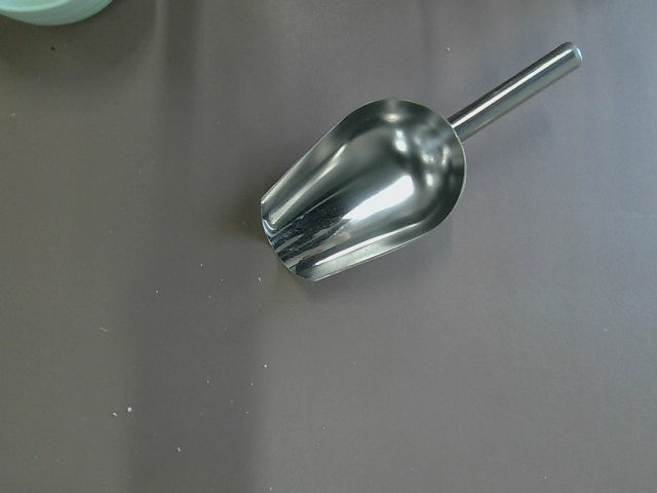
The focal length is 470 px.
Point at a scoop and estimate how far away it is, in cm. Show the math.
Location: (382, 179)
Edge pixels: (385, 99), (460, 193)
Size in the image = sqrt((460 - 385)^2 + (193 - 99)^2) = 120 px
Real size ≈ 7.9 cm
Distance = focal length * real size / size in the image = 470 * 7.9 / 120 = 30.9 cm
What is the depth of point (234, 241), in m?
0.349
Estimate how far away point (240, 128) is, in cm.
35.4
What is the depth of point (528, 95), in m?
0.309
